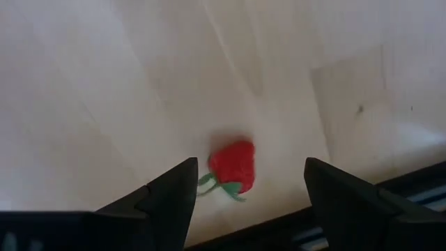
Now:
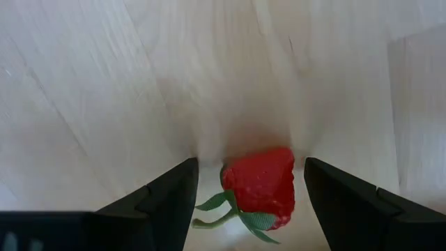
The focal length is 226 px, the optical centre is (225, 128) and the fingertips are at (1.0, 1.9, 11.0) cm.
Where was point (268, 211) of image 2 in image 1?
[236, 180]
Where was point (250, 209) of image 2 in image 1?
[227, 181]
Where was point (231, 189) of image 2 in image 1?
[215, 170]
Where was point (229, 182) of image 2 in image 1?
[213, 166]
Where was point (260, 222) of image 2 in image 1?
[233, 189]
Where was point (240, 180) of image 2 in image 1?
[220, 163]
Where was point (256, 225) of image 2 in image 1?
[231, 191]
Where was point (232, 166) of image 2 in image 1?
[215, 155]
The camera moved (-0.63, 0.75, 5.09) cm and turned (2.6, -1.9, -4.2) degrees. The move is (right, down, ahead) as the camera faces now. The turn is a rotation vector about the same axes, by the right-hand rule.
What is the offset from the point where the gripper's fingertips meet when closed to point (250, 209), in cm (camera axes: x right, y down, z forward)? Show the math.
Match in image 1: (227, 181)
Lens distortion: small
With the camera's turn undone = (227, 181) rotated by (-2.6, 1.9, 4.2) degrees = (230, 192)
Parallax in x = 230 - 250 = -20 px
Pixels from centre = 230 - 225 = 5 px
Depth = (focal length * move right - pixels from centre * move ahead) / parallax = (226 * (-0.63) - 5 * 5.09) / (-20) = (-142.38 - 25.45) / (-20) = -167.83 / (-20) = 8.4 cm
Right of the camera = (x - centre x) * depth / focal length = (250 - 225) * 8.4 / 226 = 0.9 cm
Down from the camera = (y - centre y) * depth / focal length = (209 - 128) * 8.4 / 226 = 3.0 cm
Offset = (right, down, depth) - fingertips = (0.9, 3.0, 8.4) - (1.0, 1.9, 11.0) = (-0.1, 1.1, -2.6) cm
Is that point where the fingertips would close? maybe
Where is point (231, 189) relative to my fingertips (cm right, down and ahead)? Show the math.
Match in image 1: (215, 170)
Lens distortion: small
With the camera's turn undone = (215, 170) rotated by (-2.6, 1.9, 4.2) degrees = (219, 180)
Parallax in x = 219 - 231 = -12 px
Pixels from centre = 219 - 225 = -6 px
Depth = (focal length * move right - pixels from centre * move ahead) / parallax = (226 * (-0.63) - (-6) * 5.09) / (-12) = (-142.38 - (-30.54)) / (-12) = -111.84 / (-12) = 9.3 cm
Right of the camera = (x - centre x) * depth / focal length = (231 - 225) * 9.3 / 226 = 0.2 cm
Down from the camera = (y - centre y) * depth / focal length = (189 - 128) * 9.3 / 226 = 2.5 cm
Offset = (right, down, depth) - fingertips = (0.2, 2.5, 9.3) - (1.0, 1.9, 11.0) = (-0.8, 0.6, -1.7) cm
Is that point where the fingertips would close? yes
